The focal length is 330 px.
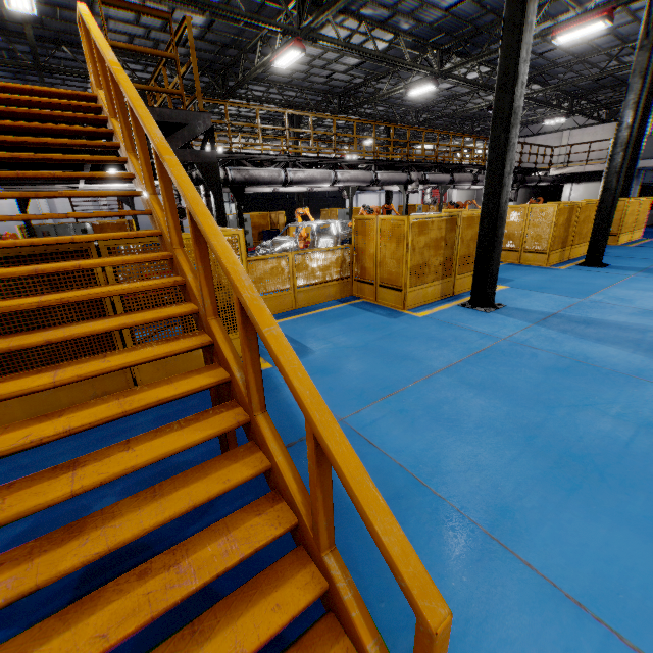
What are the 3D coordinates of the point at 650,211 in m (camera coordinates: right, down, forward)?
(24.40, -8.65, 24.59)

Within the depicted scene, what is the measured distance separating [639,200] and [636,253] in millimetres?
5211

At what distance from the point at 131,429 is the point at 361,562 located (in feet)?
10.7

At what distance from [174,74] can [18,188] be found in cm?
1104

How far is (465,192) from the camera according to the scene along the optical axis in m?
28.9

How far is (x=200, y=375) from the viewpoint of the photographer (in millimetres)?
2475

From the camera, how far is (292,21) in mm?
11000

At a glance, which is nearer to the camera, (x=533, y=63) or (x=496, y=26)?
(x=496, y=26)

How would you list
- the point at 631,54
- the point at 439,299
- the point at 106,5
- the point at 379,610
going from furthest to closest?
the point at 631,54 → the point at 439,299 → the point at 106,5 → the point at 379,610

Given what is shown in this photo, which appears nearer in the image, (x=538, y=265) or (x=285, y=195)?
(x=538, y=265)

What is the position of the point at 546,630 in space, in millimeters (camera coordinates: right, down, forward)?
(1394, 1925, 2070)

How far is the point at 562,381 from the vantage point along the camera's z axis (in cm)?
481

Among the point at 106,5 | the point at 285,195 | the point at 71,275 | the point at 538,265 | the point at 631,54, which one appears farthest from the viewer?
the point at 285,195

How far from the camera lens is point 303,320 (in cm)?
777

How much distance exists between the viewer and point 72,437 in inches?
160

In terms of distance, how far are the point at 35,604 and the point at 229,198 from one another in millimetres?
32855

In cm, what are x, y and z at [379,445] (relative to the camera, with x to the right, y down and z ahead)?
(60, 135, 370)

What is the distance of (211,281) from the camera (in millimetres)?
2561

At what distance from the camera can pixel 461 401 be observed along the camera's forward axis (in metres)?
4.43

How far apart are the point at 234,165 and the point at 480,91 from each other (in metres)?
19.8

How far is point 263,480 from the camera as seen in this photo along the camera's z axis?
3.30 meters

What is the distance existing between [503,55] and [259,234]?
16.6 meters
